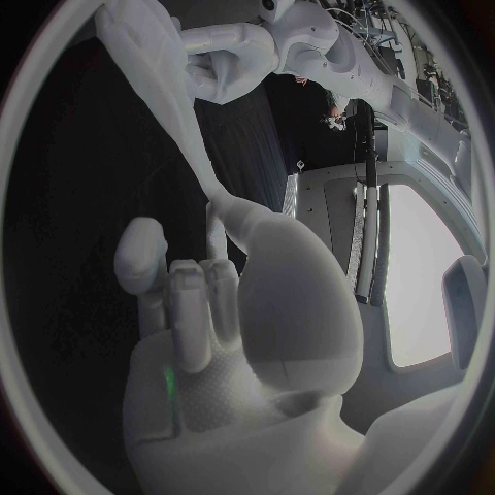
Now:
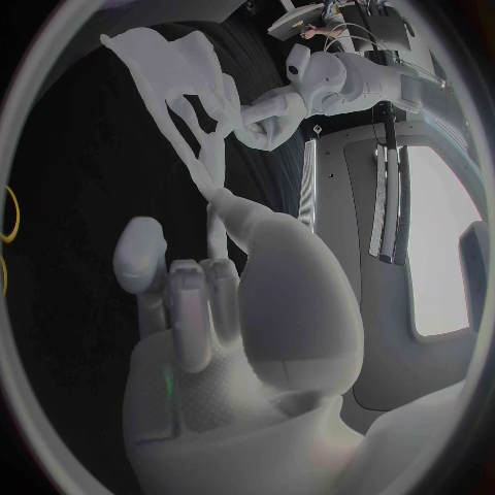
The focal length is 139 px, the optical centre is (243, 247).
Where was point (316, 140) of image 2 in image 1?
[298, 175]
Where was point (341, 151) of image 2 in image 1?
[322, 187]
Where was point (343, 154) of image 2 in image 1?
[324, 190]
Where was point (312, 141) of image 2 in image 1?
[295, 175]
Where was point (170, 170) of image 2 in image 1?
[142, 182]
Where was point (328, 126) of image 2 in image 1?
[311, 162]
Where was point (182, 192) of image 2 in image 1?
[151, 207]
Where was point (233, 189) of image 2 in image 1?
hidden
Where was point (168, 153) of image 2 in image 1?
[143, 163]
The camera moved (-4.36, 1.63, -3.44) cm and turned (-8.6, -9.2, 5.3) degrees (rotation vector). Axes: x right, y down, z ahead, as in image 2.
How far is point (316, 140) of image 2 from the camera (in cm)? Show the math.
Same point in image 1: (298, 175)
Lens distortion: too large to triangulate
Estimated depth ≈ 214.0 cm
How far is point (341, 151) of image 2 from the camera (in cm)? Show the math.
Same point in image 1: (322, 187)
Lens distortion: too large to triangulate
Estimated depth ≈ 168.9 cm
